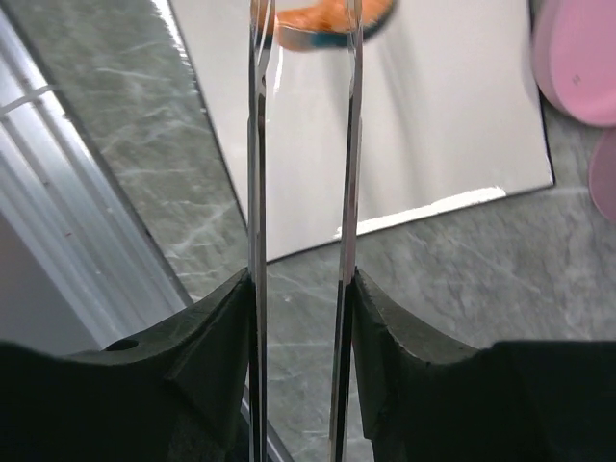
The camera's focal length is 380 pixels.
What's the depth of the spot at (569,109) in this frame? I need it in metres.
0.233 metres

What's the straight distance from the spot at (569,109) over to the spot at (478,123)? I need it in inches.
2.1 inches

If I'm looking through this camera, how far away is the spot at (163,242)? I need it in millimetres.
300 millimetres

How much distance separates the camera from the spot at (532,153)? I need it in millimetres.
253 millimetres

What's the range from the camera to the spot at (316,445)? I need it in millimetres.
365 millimetres

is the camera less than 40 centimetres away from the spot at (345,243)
yes

